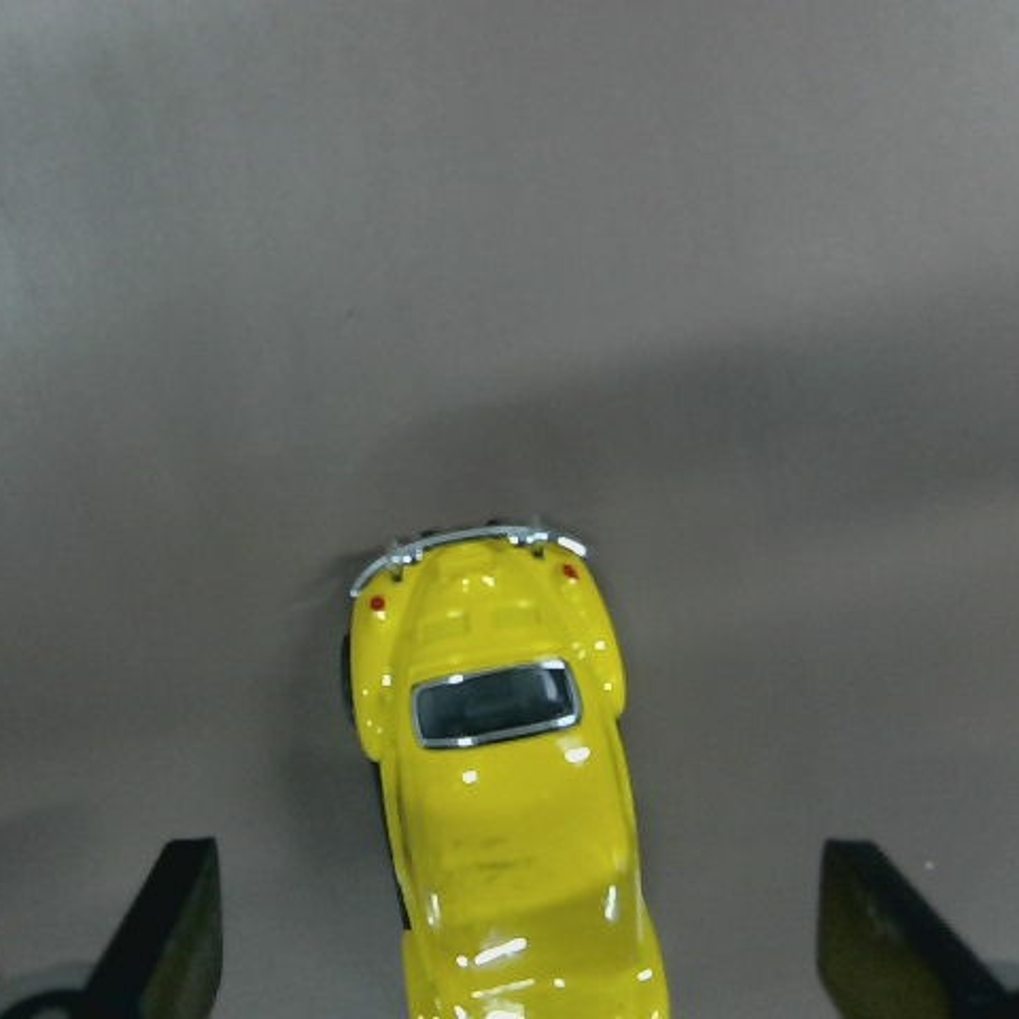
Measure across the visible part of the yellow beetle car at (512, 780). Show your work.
Real span ≈ 3.9 cm
Edges: (382, 798), (624, 765)
Span in the image = √((624 - 382)² + (798 - 765)²) = 244 px
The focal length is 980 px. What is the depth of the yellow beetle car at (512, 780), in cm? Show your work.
Depth = focal length × real span / span in the image = 980 × 3.9 / 244 = 15.7 cm
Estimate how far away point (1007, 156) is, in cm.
16.9
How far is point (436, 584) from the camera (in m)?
0.160
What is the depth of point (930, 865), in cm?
19.8
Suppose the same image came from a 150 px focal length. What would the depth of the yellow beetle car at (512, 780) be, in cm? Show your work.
Depth = focal length × real span / span in the image = 150 × 3.9 / 244 = 2.4 cm
